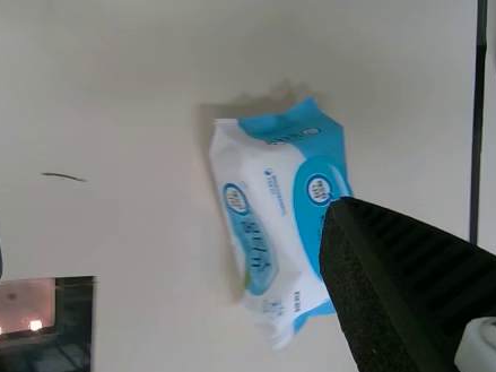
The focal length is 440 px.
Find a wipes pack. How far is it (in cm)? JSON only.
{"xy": [264, 227], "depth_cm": 25.0}
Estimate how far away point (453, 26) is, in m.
0.399
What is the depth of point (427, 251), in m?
0.090
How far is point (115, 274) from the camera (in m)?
0.251
